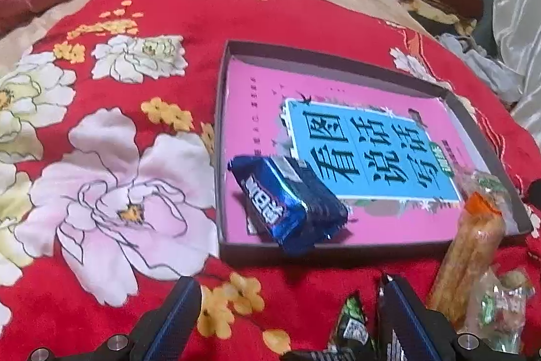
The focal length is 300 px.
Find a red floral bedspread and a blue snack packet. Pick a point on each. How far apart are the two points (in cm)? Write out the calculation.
Red floral bedspread: pixel (69, 212), depth ≈ 15.1 cm
Blue snack packet: pixel (290, 201), depth ≈ 15.9 cm
Difference across the image ≈ 14.2 cm
Depth difference = 15.9 - 15.1 = 0.8 cm
Straight-line distance = √(difference across the image² + depth difference²) = √(14.2² + 0.8²) = 14.2 cm
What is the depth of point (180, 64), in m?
0.26
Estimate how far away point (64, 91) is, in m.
0.19
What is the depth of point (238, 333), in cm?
14.5
